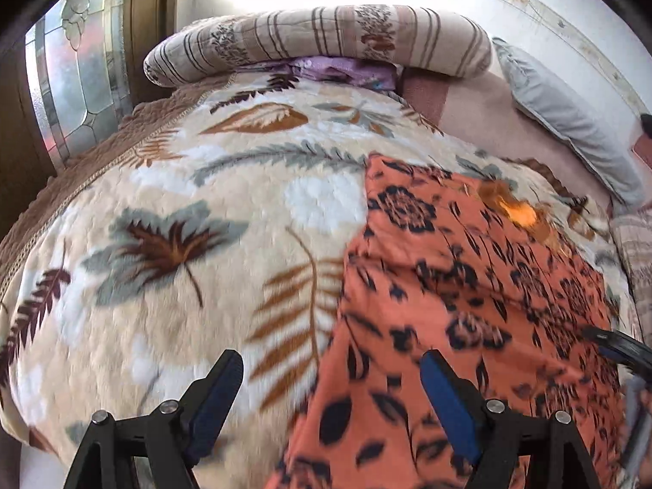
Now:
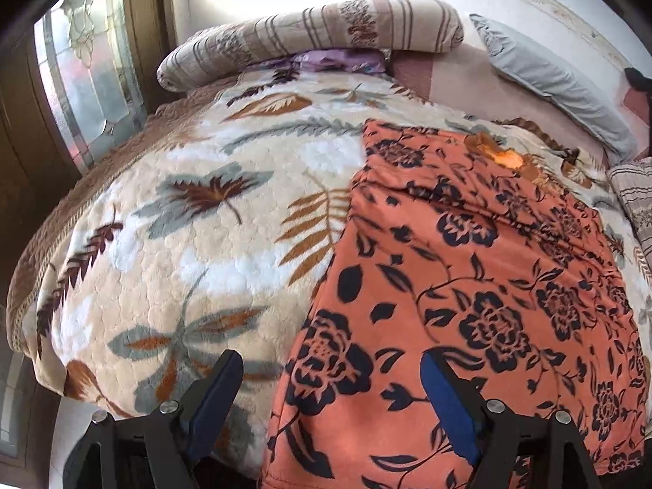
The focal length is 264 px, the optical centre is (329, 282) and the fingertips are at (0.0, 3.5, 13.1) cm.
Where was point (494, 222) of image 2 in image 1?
[504, 308]
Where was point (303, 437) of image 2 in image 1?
out of view
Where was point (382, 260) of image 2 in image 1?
[376, 384]
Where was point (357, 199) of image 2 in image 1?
[352, 285]
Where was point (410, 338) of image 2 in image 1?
[397, 477]
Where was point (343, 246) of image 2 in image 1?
[331, 364]
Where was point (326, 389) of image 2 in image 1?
out of view
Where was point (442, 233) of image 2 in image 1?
[450, 336]
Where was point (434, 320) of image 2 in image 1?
[426, 453]
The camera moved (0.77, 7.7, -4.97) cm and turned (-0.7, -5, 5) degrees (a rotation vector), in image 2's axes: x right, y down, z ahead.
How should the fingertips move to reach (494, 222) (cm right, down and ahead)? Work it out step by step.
In image 1: (504, 308)
Lens distortion: too large to triangulate
Depth by eye: about 25.9 cm
Right of the camera: about 19.2 cm
Down from the camera: about -7.0 cm
From the fingertips = (right, down, depth) - fingertips = (19.2, -7.0, 25.9) - (0.0, 3.5, 13.1) = (19.2, -10.5, 12.8) cm
If I closed now, would that point be between the fingertips? no
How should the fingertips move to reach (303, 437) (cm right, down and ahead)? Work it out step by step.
In image 1: out of view, so can't triangulate
Depth by eye: about 14.2 cm
Right of the camera: about -1.6 cm
Down from the camera: about 9.6 cm
From the fingertips = (right, down, depth) - fingertips = (-1.6, 9.6, 14.2) - (0.0, 3.5, 13.1) = (-1.6, 6.1, 1.1) cm
If I closed now, would that point be between the fingertips? no
